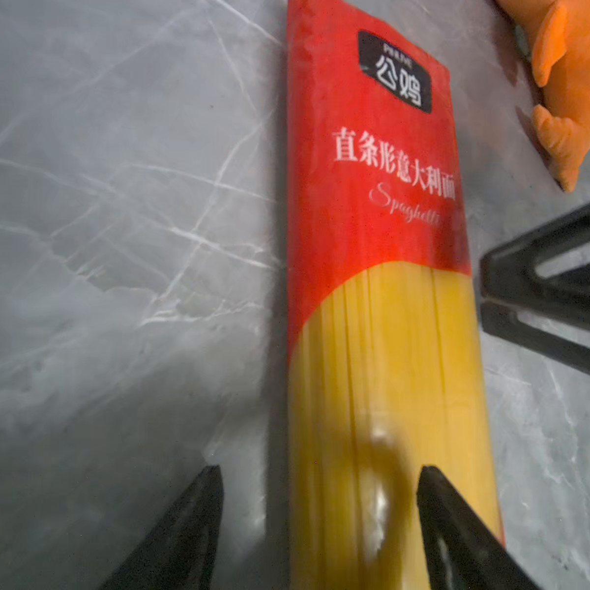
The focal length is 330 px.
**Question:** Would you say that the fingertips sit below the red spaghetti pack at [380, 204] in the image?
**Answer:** Yes.

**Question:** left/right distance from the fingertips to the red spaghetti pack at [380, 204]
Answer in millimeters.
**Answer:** 21mm to the right.

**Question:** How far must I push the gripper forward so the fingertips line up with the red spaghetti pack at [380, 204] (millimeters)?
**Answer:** 54mm.

